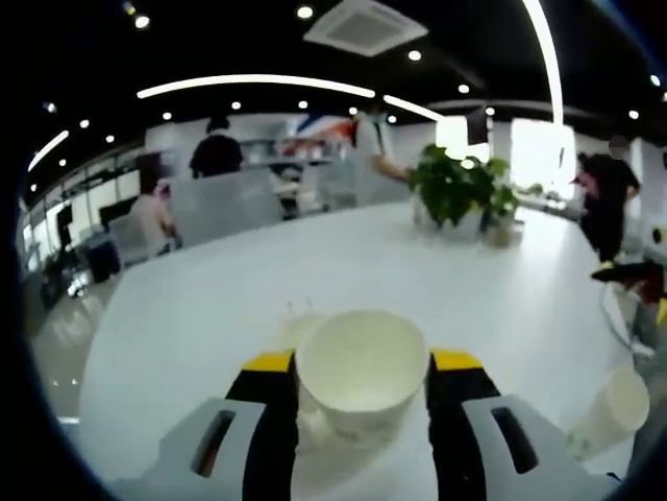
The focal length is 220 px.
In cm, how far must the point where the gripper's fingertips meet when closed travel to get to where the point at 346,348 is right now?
2.2

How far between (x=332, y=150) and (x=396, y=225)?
14.271 ft

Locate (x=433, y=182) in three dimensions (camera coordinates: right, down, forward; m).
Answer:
(0.238, -0.228, 0.625)

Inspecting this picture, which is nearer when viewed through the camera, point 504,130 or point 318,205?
point 318,205

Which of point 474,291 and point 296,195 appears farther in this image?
point 296,195

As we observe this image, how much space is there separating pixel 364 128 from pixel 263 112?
4105mm

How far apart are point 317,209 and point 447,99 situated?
13.624 ft

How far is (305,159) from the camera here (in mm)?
4867

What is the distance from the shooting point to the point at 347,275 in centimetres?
47.0

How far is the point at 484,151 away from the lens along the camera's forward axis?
13.845ft

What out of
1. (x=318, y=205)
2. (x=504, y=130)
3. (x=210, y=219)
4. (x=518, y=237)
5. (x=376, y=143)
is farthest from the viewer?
(x=504, y=130)

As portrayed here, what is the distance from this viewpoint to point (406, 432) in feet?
0.53

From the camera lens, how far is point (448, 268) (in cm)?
48.2

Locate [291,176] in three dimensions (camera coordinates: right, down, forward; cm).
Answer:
(-146.4, -183.1, 472.2)

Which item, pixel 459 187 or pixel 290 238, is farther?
pixel 290 238

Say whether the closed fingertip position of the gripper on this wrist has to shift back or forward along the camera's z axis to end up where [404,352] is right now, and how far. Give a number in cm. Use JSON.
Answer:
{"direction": "back", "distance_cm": 2.8}

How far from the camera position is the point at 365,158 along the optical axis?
1.35 metres

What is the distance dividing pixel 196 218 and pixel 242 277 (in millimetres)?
485

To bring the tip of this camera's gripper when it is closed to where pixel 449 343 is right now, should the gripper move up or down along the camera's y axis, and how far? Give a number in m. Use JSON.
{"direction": "down", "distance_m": 0.069}

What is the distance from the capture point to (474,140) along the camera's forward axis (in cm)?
171.4

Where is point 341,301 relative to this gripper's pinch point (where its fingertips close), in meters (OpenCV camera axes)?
(-0.021, 0.026, 0.256)

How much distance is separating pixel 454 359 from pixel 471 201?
0.62 metres

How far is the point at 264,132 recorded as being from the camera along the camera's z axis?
13.419 ft

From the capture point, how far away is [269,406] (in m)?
0.06

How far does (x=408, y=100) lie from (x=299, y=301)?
5744 millimetres

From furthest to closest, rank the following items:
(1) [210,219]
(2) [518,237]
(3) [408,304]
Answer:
(1) [210,219] > (2) [518,237] > (3) [408,304]

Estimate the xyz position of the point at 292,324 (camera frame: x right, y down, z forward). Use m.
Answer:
(-0.062, 0.066, 0.207)
